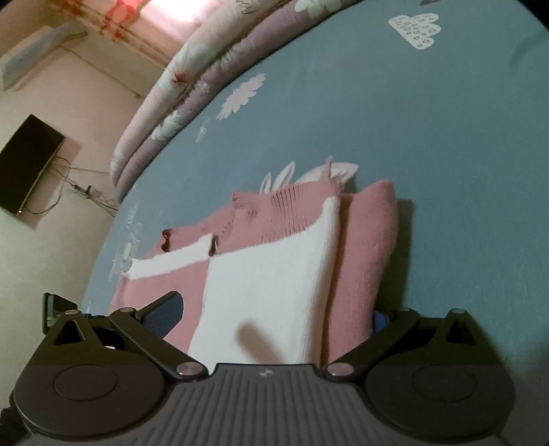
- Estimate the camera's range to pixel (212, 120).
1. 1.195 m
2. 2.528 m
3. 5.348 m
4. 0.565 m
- 4
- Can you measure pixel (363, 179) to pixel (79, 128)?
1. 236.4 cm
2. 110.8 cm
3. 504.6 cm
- 1
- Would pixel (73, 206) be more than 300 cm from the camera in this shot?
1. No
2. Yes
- 1
